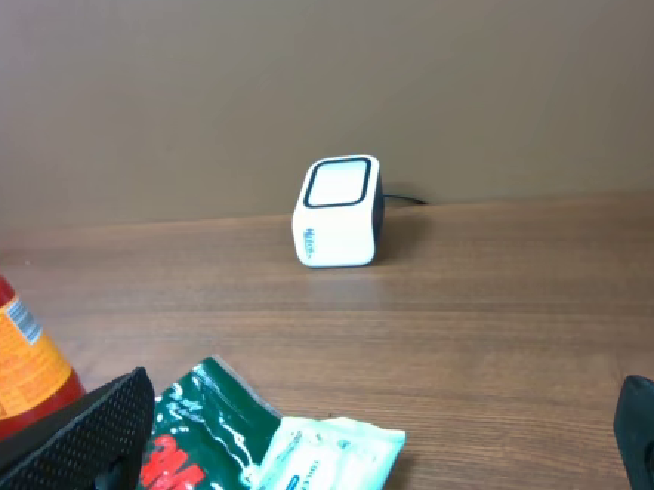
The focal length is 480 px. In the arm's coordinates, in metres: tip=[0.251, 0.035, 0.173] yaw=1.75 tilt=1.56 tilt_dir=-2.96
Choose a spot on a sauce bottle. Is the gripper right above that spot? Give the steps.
Sauce bottle: pixel (15, 376)
Where the gripper would land: below the image
Gap right in the image ≈ -0.266 m
Gap up in the image ≈ 0.166 m
Image right, in the arm's axes = (cos(yaw), sin(yaw)) = (cos(1.75), sin(1.75)) = (-0.178, 0.984)
Image up, in the arm's axes = (-sin(yaw), cos(yaw)) = (-0.984, -0.178)
Move = gap right × image right + gap up × image up = -0.266 × (-0.178, 0.984) + 0.166 × (-0.984, -0.178) = (-0.116, -0.291) m
New position = tip + move = (0.251, 0.035) + (-0.116, -0.291) = (0.135, -0.256) m
Distance to move = √((-0.116)² + (-0.291)²) = 0.313 m
Lined up (within 0.02 m)? 0.313 ≥ 0.02, so no
